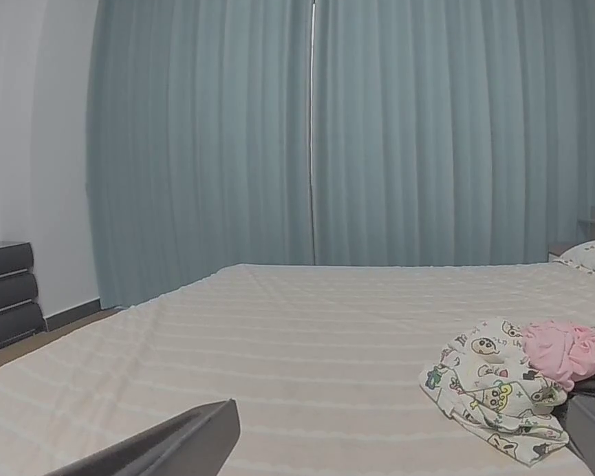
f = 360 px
What's the camera's distance to the spot at pixel (393,20)? Reply in plain English.
Close to 173cm.
How far back from the lens is the spot at pixel (446,144)? Reply in plain English.
I'd say 174cm.
Guess how far the spot at pixel (100,51) is from the lens. Reply in plain English.
Roughly 232cm from the viewpoint.
Which is further off, the spot at pixel (457,274) or the spot at pixel (91,100)? Reply in plain English.
Looks like the spot at pixel (91,100).
Find the distance between the spot at pixel (170,274) and the camera. Reply in plain English.
I'd estimate 237cm.
The spot at pixel (76,202) is how far from the camera? Reply in plain English.
Somewhere near 237cm.
What's the length of the vector from the spot at pixel (91,100) to the spot at pixel (393,20)? Reply in plain English.
Approximately 207cm.
